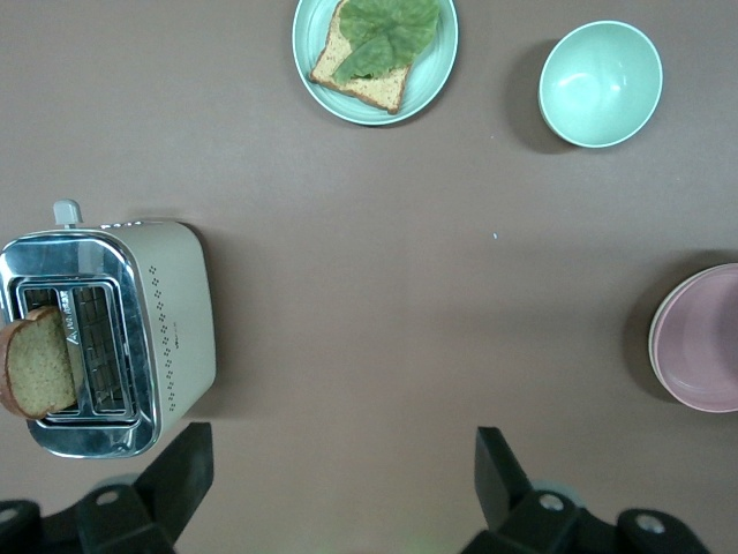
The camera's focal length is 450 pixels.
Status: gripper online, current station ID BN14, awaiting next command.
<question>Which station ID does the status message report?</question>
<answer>BN14</answer>
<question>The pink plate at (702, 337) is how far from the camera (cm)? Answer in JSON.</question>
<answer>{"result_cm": 58.0}</answer>
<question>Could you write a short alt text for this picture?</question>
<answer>A robot gripper over a table with a toaster, bowls and a plate of bread topped with a green leaf.</answer>
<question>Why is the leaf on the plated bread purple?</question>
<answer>It isn't purple; it's green.</answer>
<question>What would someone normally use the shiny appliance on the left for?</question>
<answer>It's a toaster, normally used for browning slices of bread.</answer>
